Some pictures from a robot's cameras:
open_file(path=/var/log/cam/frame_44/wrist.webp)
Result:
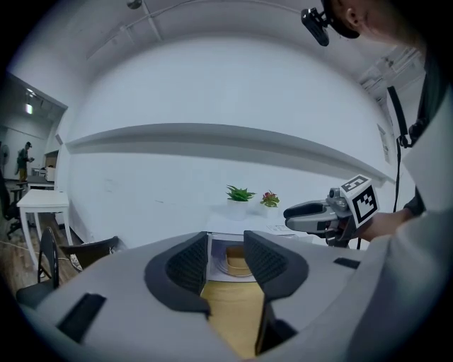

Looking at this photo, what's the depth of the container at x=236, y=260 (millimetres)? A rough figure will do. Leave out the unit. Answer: 448
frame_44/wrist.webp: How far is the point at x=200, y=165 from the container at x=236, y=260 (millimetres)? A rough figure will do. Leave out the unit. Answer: 592
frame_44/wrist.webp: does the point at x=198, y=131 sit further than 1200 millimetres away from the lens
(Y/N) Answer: N.
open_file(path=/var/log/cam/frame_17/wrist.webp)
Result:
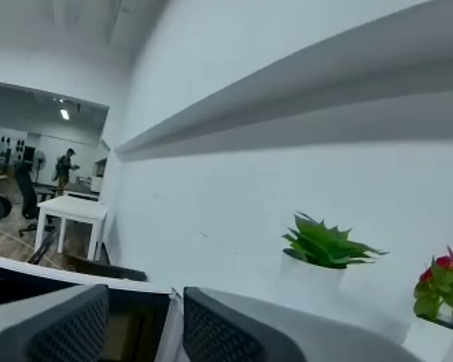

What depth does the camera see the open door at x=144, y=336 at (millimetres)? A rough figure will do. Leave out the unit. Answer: 296
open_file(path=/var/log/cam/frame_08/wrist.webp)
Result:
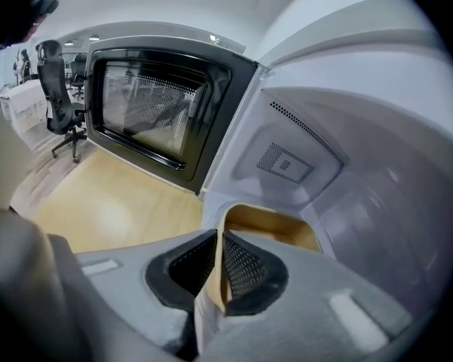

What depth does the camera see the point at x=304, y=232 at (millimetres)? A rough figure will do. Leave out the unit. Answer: 155
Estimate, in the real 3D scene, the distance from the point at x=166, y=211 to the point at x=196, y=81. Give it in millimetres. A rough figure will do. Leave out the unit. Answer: 220
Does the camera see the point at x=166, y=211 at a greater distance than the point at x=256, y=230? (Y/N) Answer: Y.
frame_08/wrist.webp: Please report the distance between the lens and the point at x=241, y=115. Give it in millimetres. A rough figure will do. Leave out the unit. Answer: 140
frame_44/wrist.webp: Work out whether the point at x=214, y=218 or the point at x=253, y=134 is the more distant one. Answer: point at x=253, y=134
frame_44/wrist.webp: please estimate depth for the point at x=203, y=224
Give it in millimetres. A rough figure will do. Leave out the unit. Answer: 673
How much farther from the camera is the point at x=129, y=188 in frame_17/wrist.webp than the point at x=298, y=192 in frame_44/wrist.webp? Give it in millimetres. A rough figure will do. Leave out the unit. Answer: 1270
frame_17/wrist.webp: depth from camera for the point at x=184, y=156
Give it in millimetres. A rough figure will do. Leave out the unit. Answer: 1125
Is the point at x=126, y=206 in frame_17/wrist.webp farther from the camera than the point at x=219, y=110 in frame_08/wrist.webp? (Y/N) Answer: Y.
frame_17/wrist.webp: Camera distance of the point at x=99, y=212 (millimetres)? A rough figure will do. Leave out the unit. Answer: 1749
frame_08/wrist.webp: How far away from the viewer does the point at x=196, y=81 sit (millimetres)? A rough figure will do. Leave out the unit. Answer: 127
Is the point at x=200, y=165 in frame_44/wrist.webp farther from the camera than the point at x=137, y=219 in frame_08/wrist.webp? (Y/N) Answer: Y.
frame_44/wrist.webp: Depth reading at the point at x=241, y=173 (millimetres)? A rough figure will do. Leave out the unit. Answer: 696
